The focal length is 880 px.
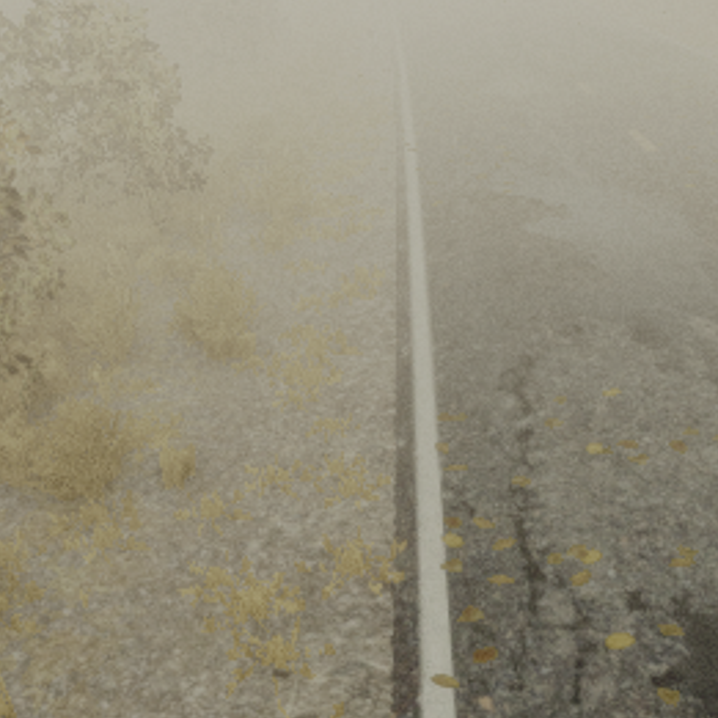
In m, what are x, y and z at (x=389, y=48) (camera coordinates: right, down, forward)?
(0.85, -9.29, 29.46)

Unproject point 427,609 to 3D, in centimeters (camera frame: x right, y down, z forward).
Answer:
(41, 149, 505)

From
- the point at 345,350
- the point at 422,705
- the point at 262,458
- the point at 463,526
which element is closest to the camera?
the point at 422,705

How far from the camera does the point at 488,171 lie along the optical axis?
14077 millimetres

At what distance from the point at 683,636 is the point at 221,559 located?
9.67ft

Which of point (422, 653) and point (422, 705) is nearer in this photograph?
point (422, 705)

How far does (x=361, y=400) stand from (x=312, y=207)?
612cm

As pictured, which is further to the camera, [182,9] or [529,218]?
[182,9]

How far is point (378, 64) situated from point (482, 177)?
14023mm

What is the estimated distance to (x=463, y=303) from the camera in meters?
9.37

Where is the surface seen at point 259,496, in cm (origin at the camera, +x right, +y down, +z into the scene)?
(-74, 104, 647)

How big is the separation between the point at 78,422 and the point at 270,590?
1977 millimetres

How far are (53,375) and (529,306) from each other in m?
4.71

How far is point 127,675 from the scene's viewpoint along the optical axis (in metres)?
4.84

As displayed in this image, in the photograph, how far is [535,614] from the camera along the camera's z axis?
4.92 metres

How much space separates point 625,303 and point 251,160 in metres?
9.63

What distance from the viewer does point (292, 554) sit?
585cm

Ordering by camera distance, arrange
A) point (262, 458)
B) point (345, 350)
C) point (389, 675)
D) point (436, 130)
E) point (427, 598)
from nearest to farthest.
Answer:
point (389, 675)
point (427, 598)
point (262, 458)
point (345, 350)
point (436, 130)

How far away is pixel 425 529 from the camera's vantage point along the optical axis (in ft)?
19.0

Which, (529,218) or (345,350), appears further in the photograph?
(529,218)

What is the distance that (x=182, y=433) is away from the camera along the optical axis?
752 cm

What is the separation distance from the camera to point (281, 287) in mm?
10678

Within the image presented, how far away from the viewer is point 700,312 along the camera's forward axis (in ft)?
28.3
